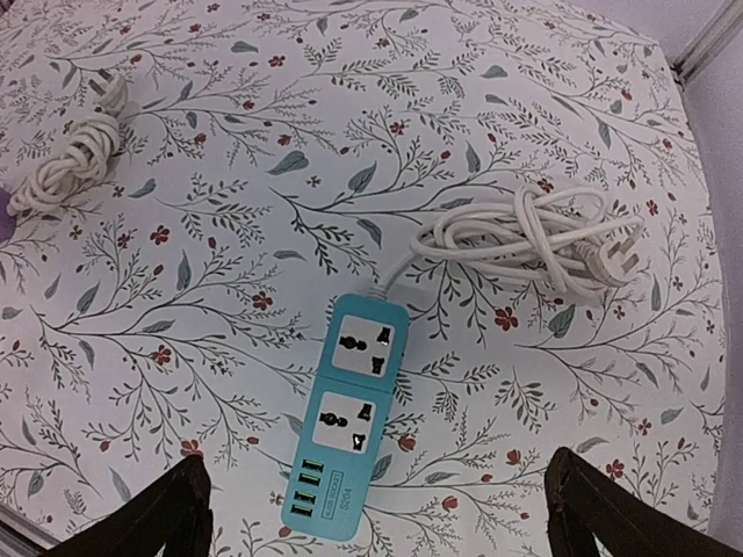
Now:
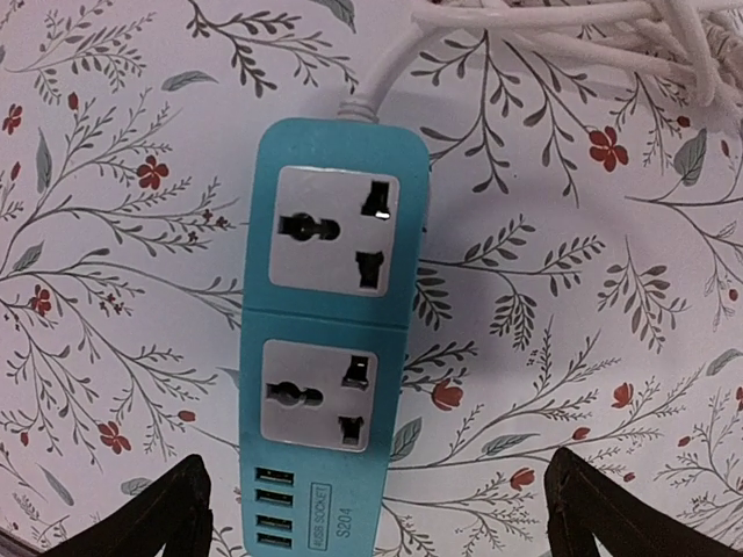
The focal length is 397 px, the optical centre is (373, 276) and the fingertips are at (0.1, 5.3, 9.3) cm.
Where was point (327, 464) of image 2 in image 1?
[343, 460]
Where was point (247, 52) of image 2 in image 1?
[324, 248]
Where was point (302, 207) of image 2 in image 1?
[351, 334]
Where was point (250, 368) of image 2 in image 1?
[314, 404]
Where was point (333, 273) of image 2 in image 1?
[361, 364]
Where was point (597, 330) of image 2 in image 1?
[494, 416]
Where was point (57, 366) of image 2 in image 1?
[162, 398]
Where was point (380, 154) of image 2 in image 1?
[387, 315]
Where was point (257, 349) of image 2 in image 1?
[319, 395]
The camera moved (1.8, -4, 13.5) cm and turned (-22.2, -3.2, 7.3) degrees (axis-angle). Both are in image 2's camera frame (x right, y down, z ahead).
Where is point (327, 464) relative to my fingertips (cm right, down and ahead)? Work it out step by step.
Match in image 1: (343, 460)
Lens distortion: noticeable, but triangulation still works here
Corrected for the turn = (343, 460) rotated by (22.2, 3.2, -7.3) degrees = (379, 295)
Parallax in y = 295 - 464 = -169 px
Pixels from centre = 295 - 276 = 19 px
Depth = (focal length · move down - pixels from centre · move ahead) / parallax = (397 · (-4) - 19 · 13.5) / (-169) = (-1588 - 256.5) / (-169) = -1844.5 / (-169) = 10.9 cm
Right of the camera ≈ -1.4 cm
Down from the camera ≈ 5.6 cm
From the fingertips = (right, down, depth) - fingertips = (-1.4, 5.6, 10.9) - (0.1, 5.3, 9.3) = (-1.5, 0.3, 1.6) cm
Between the fingers? maybe
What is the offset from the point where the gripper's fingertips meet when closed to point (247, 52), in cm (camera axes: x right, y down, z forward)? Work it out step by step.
Match in image 1: (324, 248)
Lens distortion: too large to triangulate
Depth ≈ 13.0 cm
Right of the camera ≈ -4.8 cm
Down from the camera ≈ -8.6 cm
From the fingertips = (right, down, depth) - fingertips = (-4.8, -8.6, 13.0) - (0.1, 5.3, 9.3) = (-4.9, -13.9, 3.7) cm
Between the fingers? no
